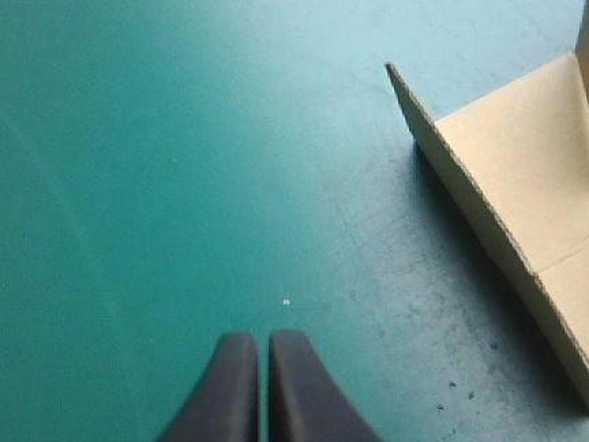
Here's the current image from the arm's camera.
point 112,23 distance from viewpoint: 452 millimetres
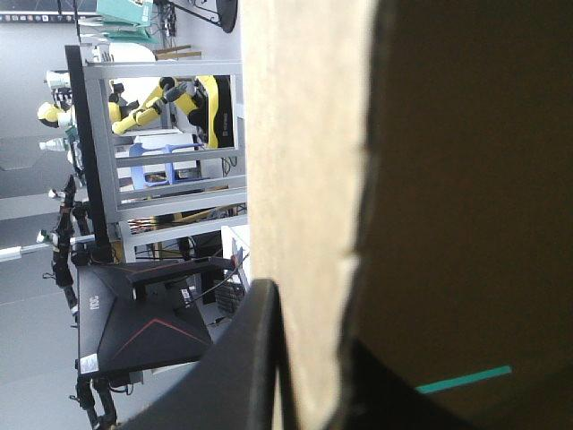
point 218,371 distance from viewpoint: 74 millimetres
